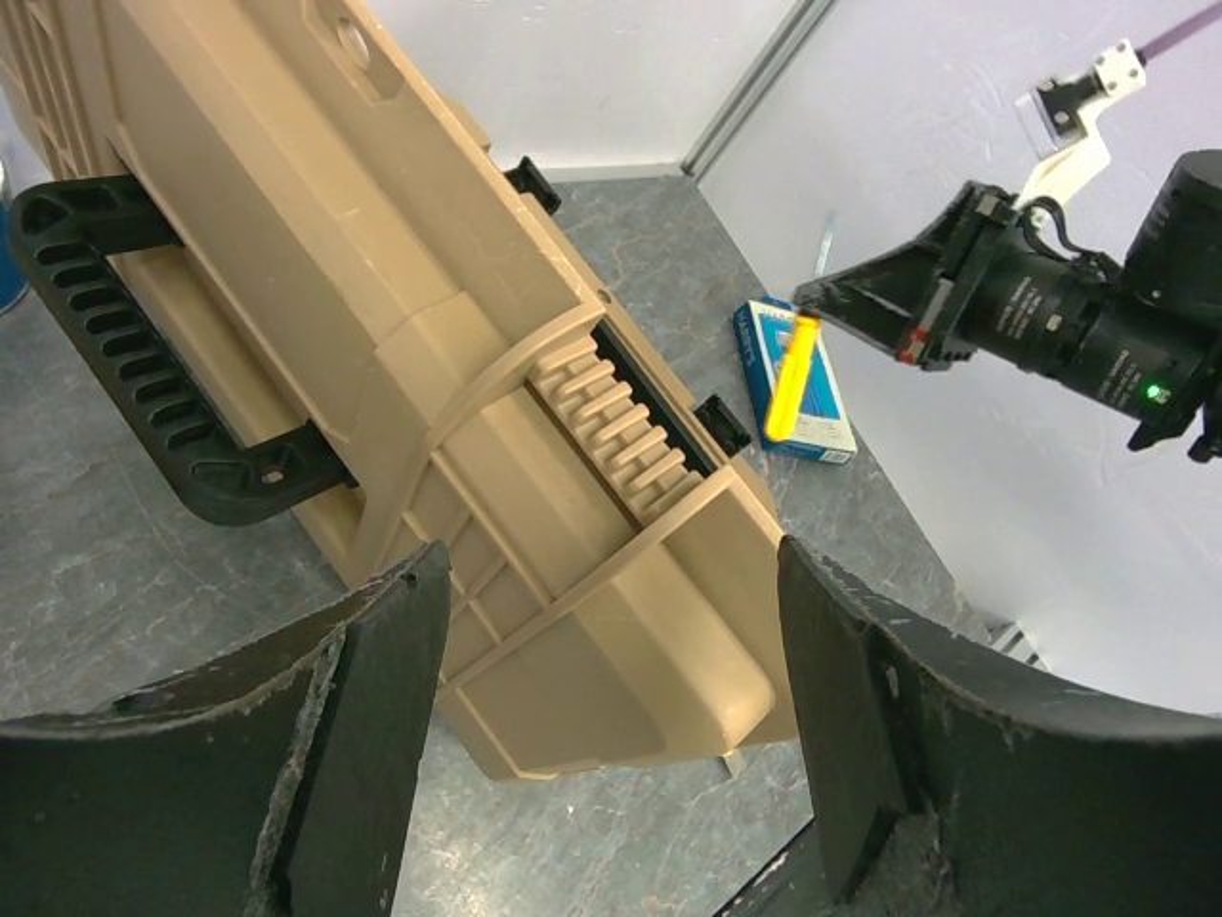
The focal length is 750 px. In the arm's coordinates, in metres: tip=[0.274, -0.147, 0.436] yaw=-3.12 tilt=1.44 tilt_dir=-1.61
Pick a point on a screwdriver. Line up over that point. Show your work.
Screwdriver: at (799, 354)
Going straight down, the gripper lands at: (316, 813)
Gap right in the picture ≈ 0.208 m
Gap up in the picture ≈ 0.250 m
Picture right, in the arm's axes = (cos(yaw), sin(yaw)) = (cos(-3.12), sin(-3.12)) = (-1.000, -0.022)
Picture up, in the arm's axes = (-sin(yaw), cos(yaw)) = (0.022, -1.000)
Move = gap right * picture right + gap up * picture up = 0.208 * (-1.000, -0.022) + 0.250 * (0.022, -1.000) = (-0.202, -0.255) m
Target = tip + move = (0.274, -0.147) + (-0.202, -0.255) = (0.072, -0.402) m
Length of the move = sqrt((-0.202)^2 + (-0.255)^2) = 0.325 m
Lined up before moving (within 0.02 m)? 0.325 >= 0.02, so no
